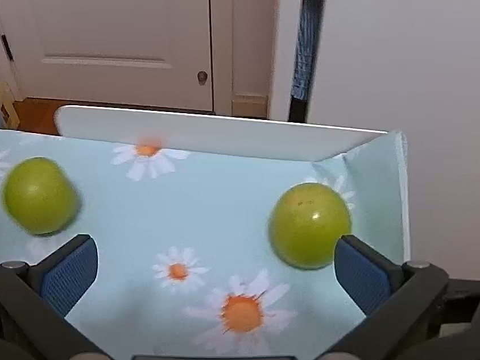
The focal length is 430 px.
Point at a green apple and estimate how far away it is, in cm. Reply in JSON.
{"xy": [309, 218], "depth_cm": 24.4}
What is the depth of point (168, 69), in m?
1.387
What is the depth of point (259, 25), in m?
1.218
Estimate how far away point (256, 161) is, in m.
0.334
